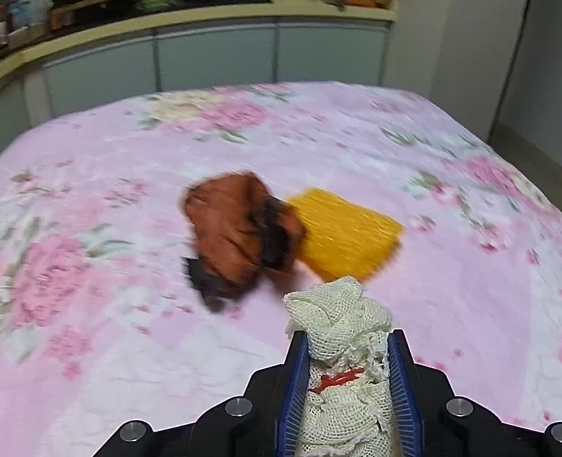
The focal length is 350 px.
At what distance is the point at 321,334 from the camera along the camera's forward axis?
0.116 metres

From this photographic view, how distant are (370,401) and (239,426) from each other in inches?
2.01

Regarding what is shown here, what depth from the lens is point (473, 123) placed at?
3.311 ft

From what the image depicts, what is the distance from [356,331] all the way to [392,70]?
1.155 m

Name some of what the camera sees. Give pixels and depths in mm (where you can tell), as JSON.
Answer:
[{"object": "cream net", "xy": [339, 391]}, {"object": "yellow sponge", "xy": [345, 232], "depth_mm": 219}, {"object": "brown rag", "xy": [237, 232], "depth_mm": 192}]

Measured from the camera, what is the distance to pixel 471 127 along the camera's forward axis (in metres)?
1.018

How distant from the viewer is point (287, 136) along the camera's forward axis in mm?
358

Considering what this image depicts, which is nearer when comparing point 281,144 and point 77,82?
point 281,144

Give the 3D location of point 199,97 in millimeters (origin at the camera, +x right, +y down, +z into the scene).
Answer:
(-114, -176, 441)

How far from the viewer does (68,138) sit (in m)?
0.365

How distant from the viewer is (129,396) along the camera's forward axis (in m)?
0.153

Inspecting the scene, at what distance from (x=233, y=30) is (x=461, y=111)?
0.748 metres

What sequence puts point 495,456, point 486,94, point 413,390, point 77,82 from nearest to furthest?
point 495,456 → point 413,390 → point 77,82 → point 486,94

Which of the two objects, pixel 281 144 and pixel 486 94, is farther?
pixel 486 94

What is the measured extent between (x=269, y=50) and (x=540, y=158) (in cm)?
192.0

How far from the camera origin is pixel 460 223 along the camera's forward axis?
0.831 feet

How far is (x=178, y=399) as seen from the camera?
0.154 m

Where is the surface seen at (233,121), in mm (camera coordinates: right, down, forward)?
(-56, -122, 386)
